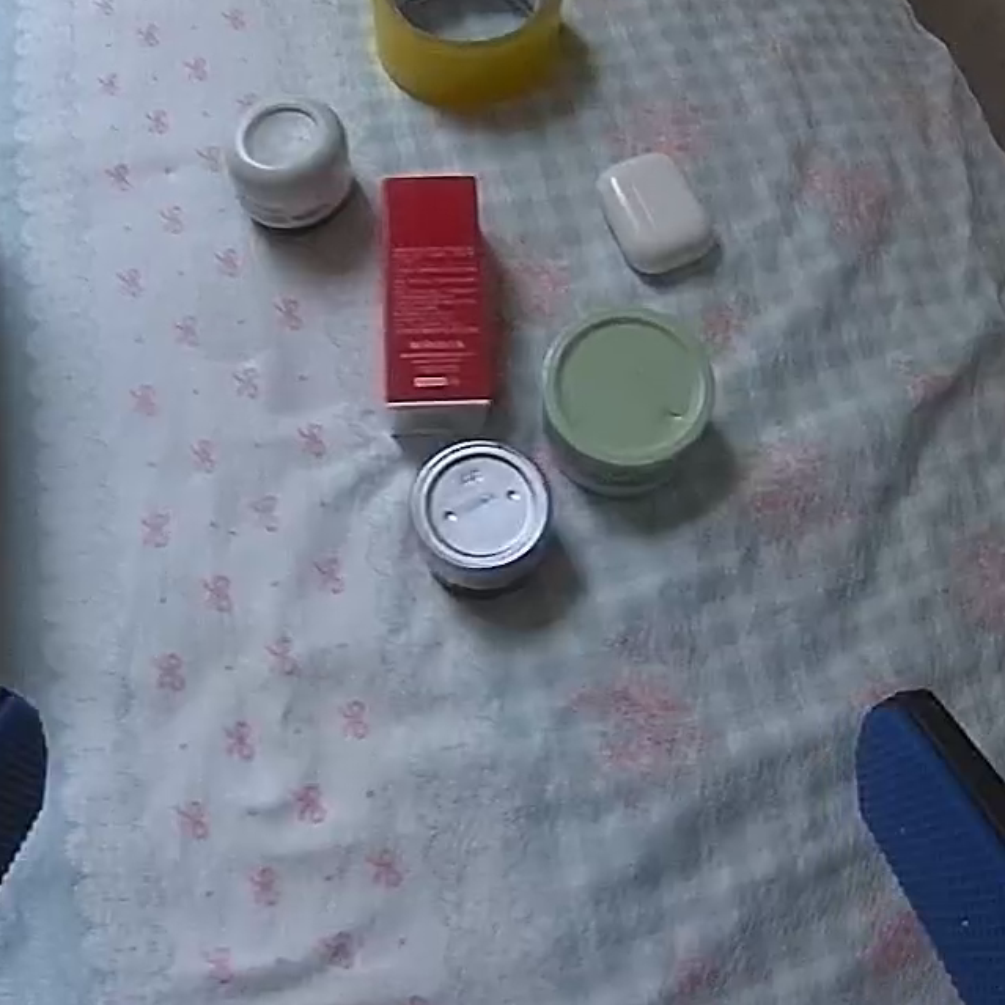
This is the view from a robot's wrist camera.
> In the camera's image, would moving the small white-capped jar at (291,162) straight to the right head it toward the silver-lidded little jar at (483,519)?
yes
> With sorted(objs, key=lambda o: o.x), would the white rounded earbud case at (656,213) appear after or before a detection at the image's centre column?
after
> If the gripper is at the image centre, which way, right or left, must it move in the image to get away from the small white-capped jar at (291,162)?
right
